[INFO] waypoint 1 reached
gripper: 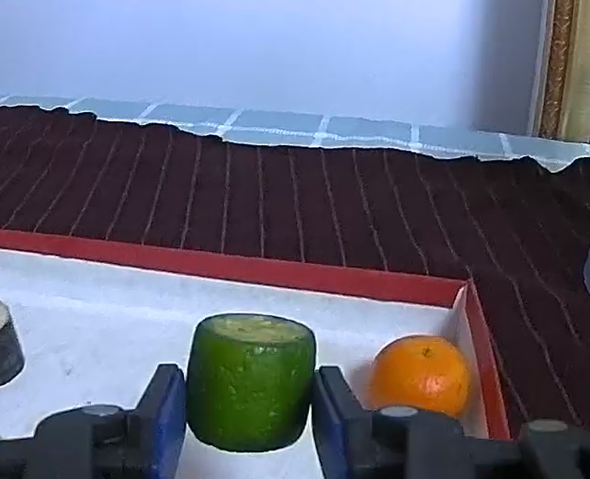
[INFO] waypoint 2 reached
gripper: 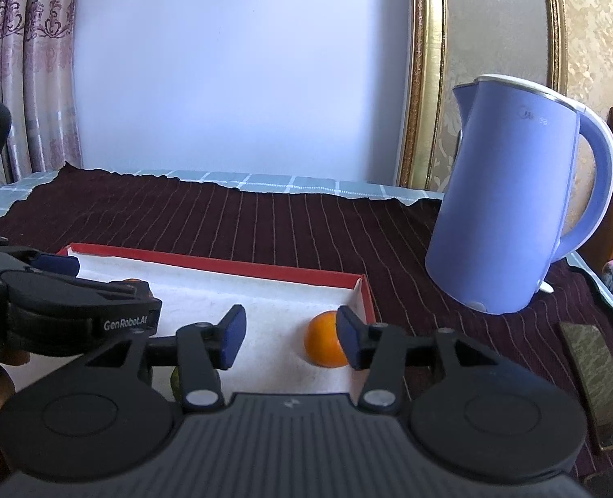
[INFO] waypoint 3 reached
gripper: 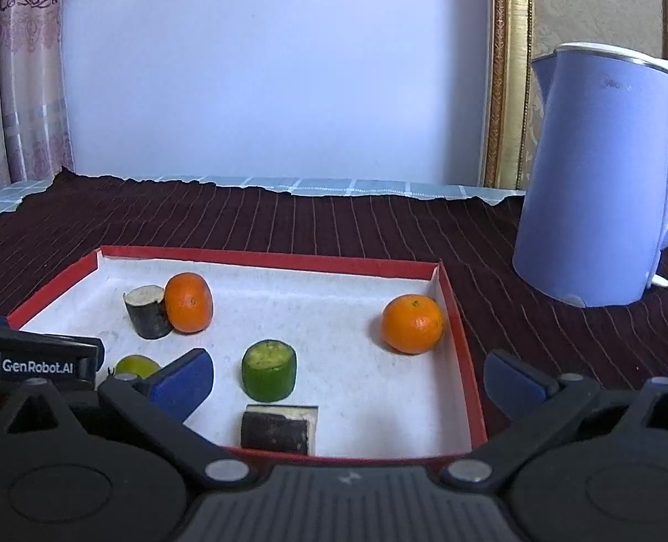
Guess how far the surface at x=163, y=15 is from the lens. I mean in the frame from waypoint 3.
83.4 centimetres
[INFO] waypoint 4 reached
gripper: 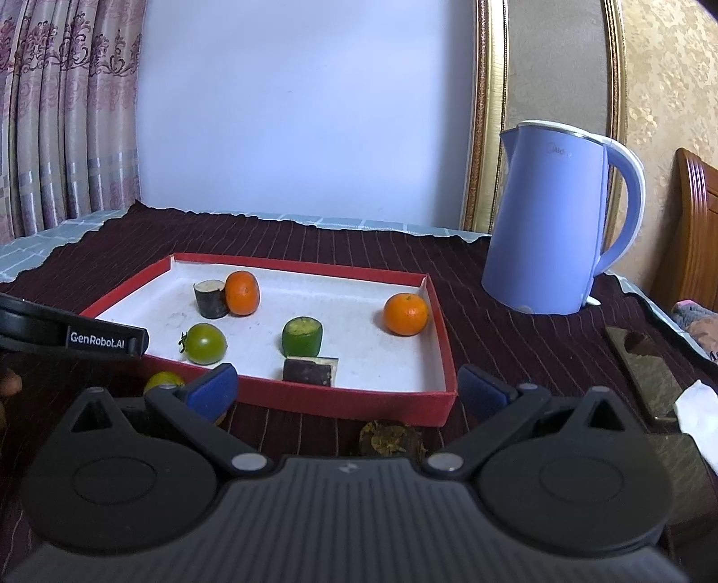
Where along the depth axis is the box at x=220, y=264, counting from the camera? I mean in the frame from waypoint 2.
25.8 centimetres
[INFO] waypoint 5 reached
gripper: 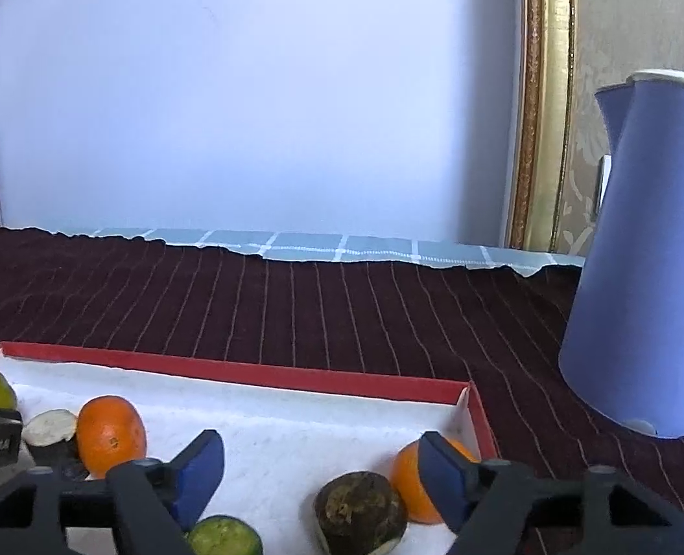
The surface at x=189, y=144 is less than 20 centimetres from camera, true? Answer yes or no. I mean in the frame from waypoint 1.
no
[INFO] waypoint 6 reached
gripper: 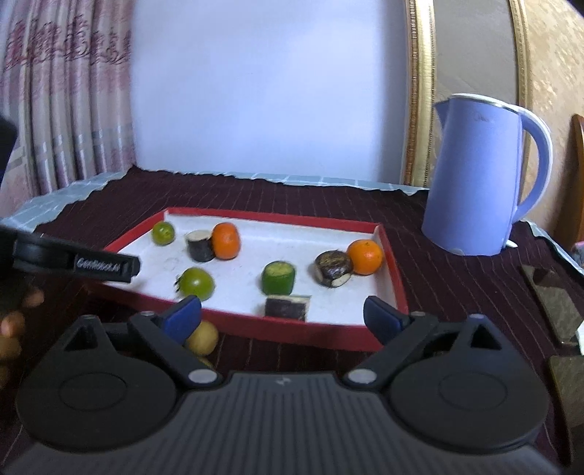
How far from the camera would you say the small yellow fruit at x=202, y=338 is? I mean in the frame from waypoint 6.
18.7 centimetres
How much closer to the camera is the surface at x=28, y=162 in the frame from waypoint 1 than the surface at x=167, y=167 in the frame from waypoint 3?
49.7 centimetres
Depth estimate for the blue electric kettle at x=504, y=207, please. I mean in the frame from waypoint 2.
23.1 centimetres
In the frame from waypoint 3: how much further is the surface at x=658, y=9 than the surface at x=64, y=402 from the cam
39.9 centimetres
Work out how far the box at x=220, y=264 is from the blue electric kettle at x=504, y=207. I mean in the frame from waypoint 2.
26.3 centimetres
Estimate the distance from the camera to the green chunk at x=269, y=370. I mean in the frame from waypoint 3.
22.1 centimetres
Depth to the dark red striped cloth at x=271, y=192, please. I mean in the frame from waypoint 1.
49.2 centimetres
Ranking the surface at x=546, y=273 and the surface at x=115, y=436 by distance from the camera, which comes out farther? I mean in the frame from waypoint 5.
the surface at x=546, y=273
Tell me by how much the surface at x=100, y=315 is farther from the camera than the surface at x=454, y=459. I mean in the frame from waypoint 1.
25.3 centimetres
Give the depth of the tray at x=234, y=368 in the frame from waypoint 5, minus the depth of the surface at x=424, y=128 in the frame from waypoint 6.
-38.3 centimetres
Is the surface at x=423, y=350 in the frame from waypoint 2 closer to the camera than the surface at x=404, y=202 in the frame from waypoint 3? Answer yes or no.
yes
